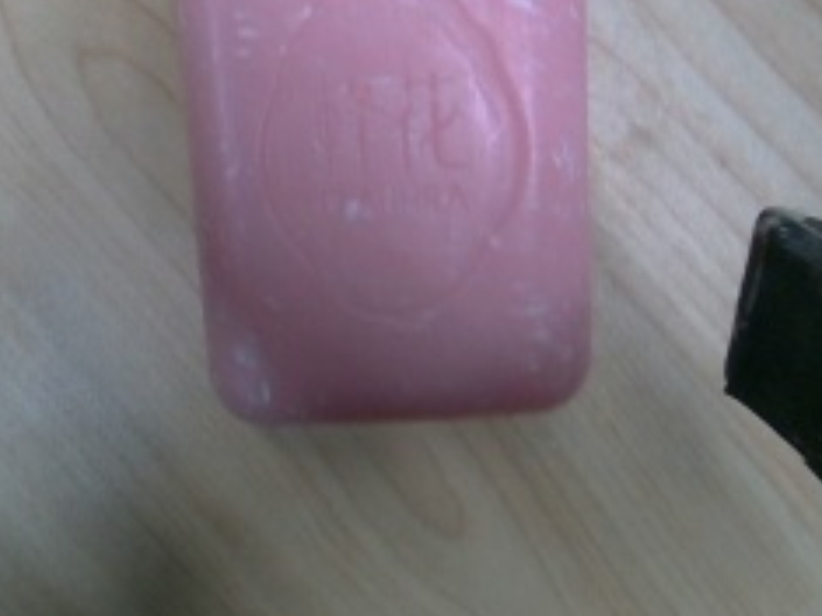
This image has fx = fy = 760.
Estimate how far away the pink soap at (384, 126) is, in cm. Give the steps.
Real size ≈ 4.8 cm
Endpoints: (190, 141), (585, 111)
Apparent size = sqrt((585 - 190)^2 + (141 - 111)^2) = 396 px
Distance from the camera = focal length * real size / apparent size = 760 * 4.8 / 396 = 9.2 cm
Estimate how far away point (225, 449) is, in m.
0.130
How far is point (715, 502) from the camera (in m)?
0.129
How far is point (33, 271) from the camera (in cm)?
12.7
